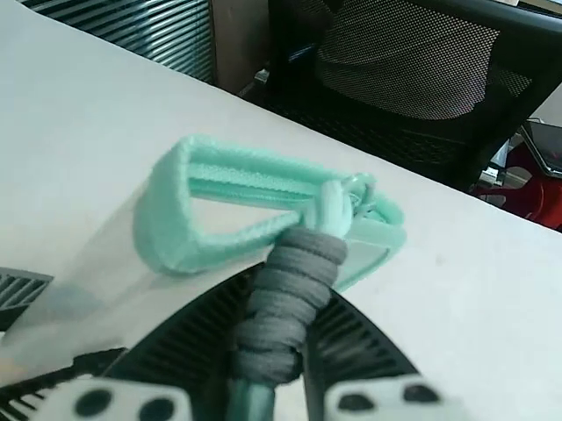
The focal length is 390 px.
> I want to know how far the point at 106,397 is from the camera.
The depth is 75 millimeters.
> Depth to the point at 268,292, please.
I'd say 110 millimeters.
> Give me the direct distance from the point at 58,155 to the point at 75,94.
approx 115 millimeters
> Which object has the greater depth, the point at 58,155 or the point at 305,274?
My answer is the point at 58,155.
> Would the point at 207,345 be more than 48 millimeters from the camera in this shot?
yes
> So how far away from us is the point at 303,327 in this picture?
Approximately 107 millimeters.
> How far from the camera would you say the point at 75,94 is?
Roughly 499 millimeters from the viewpoint.
